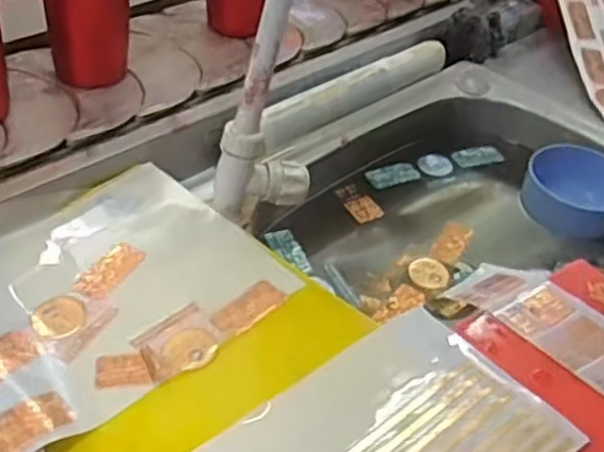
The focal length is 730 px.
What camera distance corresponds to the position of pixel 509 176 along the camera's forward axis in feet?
2.873

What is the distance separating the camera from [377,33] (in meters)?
0.924

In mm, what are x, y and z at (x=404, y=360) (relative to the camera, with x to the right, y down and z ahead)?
(74, 99, 534)

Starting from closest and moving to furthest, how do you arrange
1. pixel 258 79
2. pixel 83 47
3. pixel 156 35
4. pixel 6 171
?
1. pixel 258 79
2. pixel 6 171
3. pixel 83 47
4. pixel 156 35

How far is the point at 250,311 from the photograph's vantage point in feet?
1.849

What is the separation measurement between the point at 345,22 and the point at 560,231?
369 mm

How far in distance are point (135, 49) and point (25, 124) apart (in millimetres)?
178

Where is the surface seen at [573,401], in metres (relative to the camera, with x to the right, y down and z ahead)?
(0.194, 0.125, 0.526)

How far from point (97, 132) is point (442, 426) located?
0.420 m

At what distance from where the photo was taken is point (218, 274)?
0.592m

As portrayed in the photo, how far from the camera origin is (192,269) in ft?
1.949

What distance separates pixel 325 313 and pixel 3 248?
0.267 meters

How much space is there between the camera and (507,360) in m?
0.552

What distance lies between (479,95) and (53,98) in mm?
486

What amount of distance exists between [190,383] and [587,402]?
11.18 inches

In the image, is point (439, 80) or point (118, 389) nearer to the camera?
point (118, 389)

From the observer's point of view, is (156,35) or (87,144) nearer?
(87,144)

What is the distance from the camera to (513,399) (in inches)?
20.31

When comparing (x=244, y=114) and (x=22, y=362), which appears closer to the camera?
(x=22, y=362)

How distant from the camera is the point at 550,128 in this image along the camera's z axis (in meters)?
0.843

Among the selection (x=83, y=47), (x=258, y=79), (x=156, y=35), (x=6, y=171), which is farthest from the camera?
(x=156, y=35)

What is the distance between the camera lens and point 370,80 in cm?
81.5

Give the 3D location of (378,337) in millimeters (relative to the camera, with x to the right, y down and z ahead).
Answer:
(56, 82, 535)
